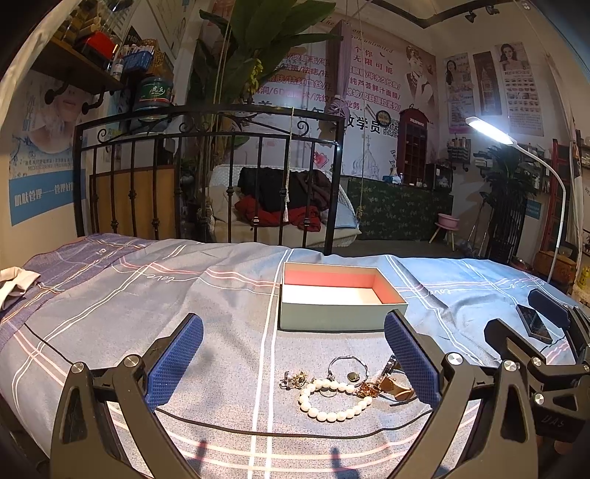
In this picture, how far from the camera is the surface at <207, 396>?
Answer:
0.176 metres
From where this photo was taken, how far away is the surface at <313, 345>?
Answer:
0.287 metres
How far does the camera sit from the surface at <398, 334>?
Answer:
0.091 metres
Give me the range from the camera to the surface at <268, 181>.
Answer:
1.659 metres
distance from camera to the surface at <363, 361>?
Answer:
0.255 metres
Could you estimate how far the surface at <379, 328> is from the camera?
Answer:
0.328 metres
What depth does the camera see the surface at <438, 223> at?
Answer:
2.638 metres
